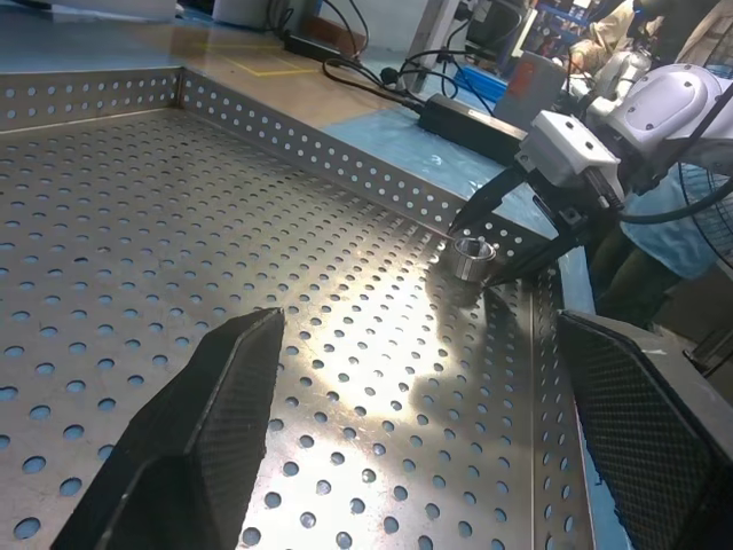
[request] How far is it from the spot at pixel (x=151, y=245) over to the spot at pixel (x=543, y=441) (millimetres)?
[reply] Around 241 mm, point to point.
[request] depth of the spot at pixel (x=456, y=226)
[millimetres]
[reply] 399 mm, roughly.
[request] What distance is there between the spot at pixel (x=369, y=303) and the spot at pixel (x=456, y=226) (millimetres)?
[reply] It's about 151 mm.
